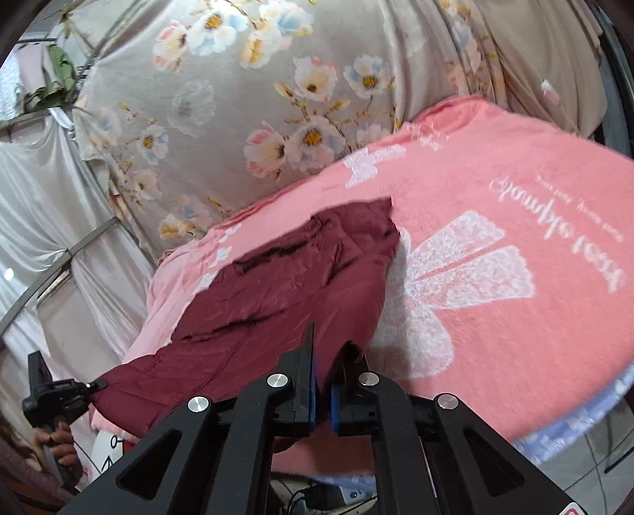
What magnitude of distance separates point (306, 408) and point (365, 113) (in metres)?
0.948

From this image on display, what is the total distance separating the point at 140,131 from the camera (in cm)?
74.0

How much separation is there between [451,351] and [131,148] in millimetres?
1194

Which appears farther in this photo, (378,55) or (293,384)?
(378,55)

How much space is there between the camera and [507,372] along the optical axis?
0.155 meters

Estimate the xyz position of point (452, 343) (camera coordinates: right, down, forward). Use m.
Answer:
(0.133, 0.083, 0.214)

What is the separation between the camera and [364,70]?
2.290ft

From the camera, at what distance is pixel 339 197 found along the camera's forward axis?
2.303 feet

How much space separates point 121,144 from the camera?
75.6 cm

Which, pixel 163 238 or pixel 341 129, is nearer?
pixel 341 129

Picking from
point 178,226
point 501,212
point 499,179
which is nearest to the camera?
point 501,212

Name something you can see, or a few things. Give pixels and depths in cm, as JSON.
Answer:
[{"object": "pink blanket", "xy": [505, 254], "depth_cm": 25.1}]

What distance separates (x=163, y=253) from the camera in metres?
1.074

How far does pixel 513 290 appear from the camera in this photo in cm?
21.1

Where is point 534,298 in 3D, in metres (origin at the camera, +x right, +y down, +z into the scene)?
(0.220, 0.039, 0.185)

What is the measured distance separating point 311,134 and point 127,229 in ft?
2.972

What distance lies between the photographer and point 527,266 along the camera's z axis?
21.7cm

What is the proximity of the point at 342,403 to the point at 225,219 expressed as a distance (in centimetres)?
108.9
